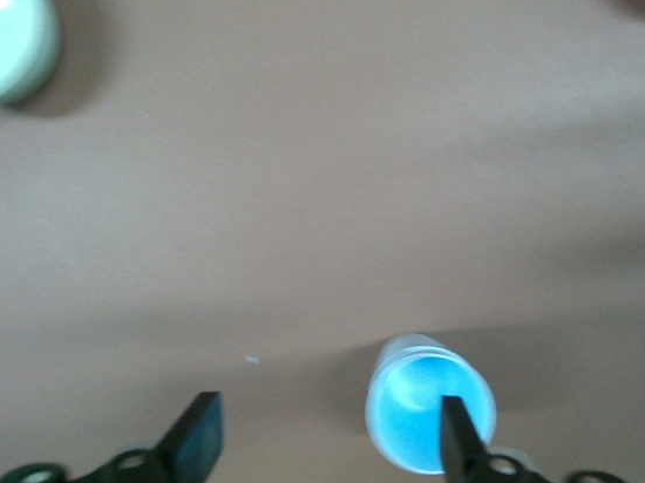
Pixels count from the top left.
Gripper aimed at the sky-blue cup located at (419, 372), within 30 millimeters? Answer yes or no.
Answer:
no
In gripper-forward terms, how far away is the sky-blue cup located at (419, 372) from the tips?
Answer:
20.0 centimeters along the approach axis.
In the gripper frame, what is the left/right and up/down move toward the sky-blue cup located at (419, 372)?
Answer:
Move the gripper 5.9 centimeters to the right and 5.0 centimeters down.
